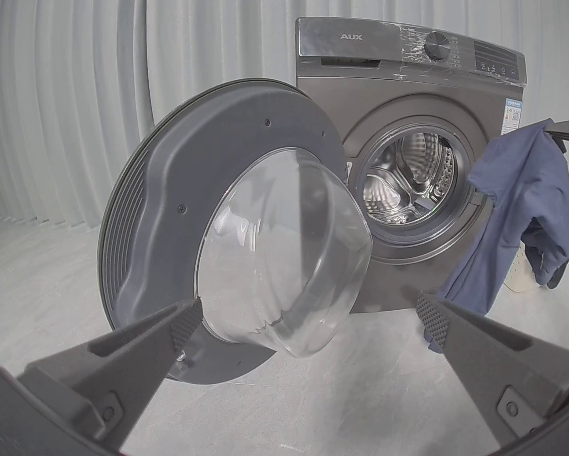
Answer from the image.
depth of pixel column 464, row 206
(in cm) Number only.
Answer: 51.0
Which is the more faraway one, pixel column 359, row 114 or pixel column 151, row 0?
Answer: pixel column 151, row 0
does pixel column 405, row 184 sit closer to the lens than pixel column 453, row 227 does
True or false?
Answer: false
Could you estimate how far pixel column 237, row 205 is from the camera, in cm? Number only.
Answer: 22.8
